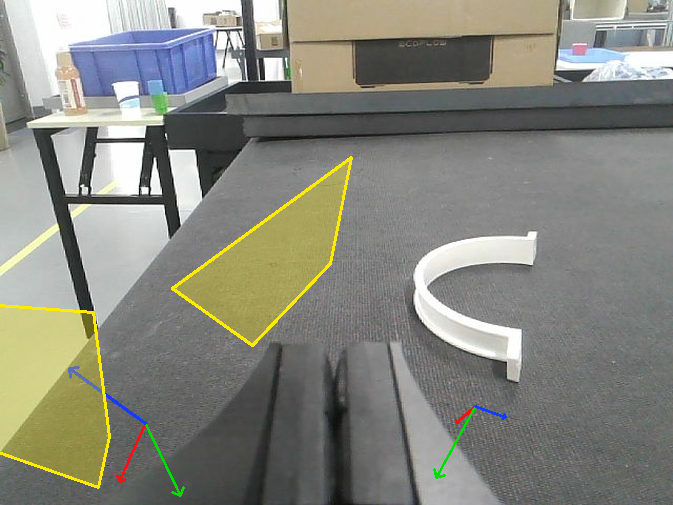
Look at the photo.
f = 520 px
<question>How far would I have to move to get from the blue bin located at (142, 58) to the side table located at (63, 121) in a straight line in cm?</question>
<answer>30.9 cm.</answer>
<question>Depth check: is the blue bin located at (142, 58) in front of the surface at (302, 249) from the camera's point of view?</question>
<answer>No.</answer>
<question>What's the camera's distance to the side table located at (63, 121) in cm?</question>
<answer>157.0 cm.</answer>
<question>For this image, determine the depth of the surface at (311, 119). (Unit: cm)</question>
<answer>98.8 cm.</answer>
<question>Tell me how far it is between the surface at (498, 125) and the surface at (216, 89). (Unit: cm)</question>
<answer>128.6 cm.</answer>
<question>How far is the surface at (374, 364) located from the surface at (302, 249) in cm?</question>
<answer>43.8 cm.</answer>
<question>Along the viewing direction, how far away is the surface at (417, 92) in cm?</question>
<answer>94.5 cm.</answer>
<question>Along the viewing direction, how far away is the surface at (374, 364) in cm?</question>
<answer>9.9 cm.</answer>
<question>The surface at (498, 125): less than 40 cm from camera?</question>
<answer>No.</answer>
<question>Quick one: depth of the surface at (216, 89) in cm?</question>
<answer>196.3 cm.</answer>
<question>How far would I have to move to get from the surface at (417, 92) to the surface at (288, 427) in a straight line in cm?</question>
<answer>92.8 cm.</answer>
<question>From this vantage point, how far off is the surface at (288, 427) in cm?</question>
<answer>8.1 cm.</answer>
